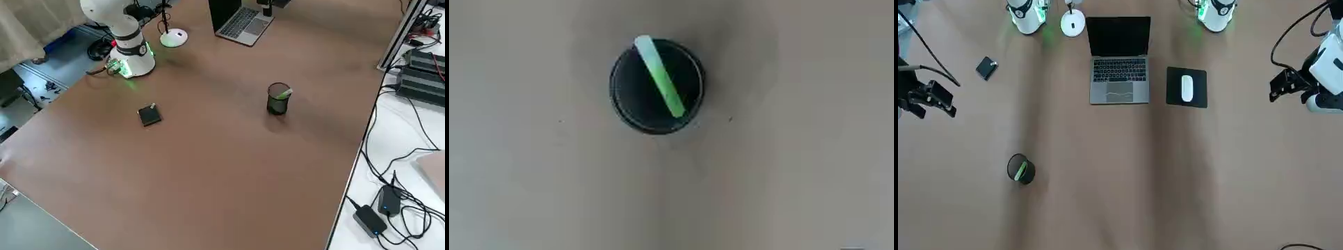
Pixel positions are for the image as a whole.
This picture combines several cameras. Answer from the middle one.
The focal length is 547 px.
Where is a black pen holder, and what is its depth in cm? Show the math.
Position in the image: (637, 98)
Endpoints: (610, 87), (704, 87)
Size in pixels = 704 - 610 = 94 px
True size ≈ 9.6 cm
Distance = focal length × true size / size in pixels = 547 × 9.6 / 94 = 55.9 cm
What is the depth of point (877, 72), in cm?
58.9
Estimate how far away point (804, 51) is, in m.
0.593
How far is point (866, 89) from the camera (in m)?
0.589
